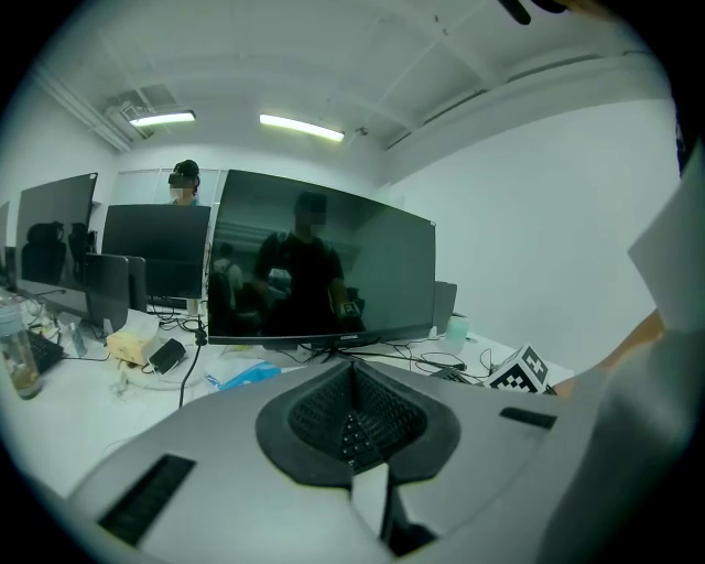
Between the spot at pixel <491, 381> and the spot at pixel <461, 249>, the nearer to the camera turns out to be the spot at pixel <491, 381>.
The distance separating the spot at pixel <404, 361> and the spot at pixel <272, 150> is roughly 366 cm.
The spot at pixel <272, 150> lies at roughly 242 cm from the camera.
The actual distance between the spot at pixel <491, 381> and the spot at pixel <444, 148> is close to 290 cm.
